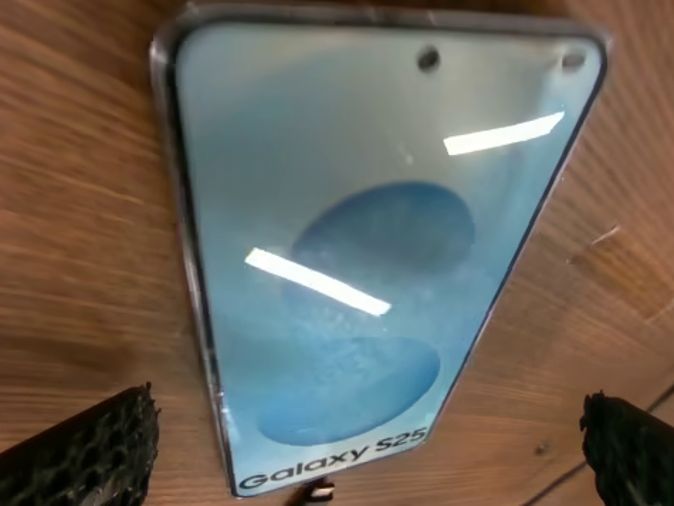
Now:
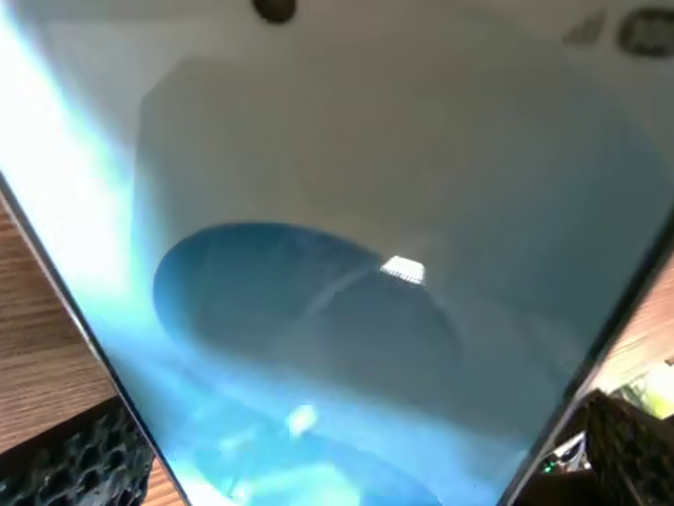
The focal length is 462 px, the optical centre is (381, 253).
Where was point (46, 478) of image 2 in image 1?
on the gripper
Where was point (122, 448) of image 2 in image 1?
on the gripper
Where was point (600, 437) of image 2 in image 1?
on the gripper
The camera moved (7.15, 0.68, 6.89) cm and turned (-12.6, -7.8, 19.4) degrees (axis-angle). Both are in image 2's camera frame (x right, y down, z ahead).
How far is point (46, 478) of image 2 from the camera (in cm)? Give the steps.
Same point in image 1: it moves with the camera, so can't triangulate
Estimated depth ≈ 6.7 cm
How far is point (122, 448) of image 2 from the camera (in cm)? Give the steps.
Same point in image 1: it moves with the camera, so can't triangulate
Estimated depth ≈ 8.8 cm
